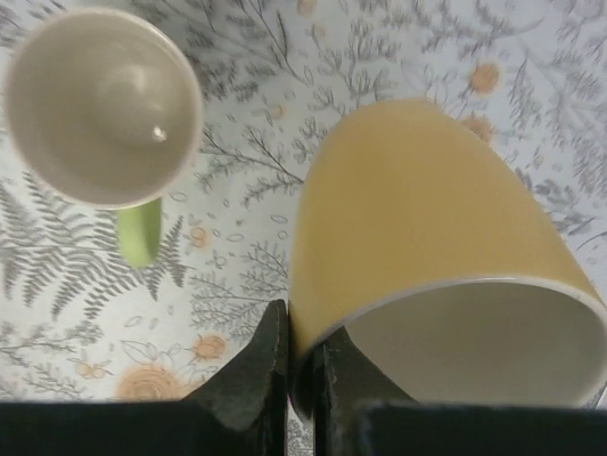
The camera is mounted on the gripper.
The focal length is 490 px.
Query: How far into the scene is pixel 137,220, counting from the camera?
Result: 23cm or so.
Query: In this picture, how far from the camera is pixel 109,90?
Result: Approximately 29cm.
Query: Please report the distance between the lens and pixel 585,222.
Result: The camera is 37cm from pixel 585,222.
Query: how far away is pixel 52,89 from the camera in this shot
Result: The depth is 23cm.
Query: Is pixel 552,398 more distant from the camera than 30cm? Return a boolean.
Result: False
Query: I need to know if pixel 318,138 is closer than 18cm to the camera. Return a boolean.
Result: False
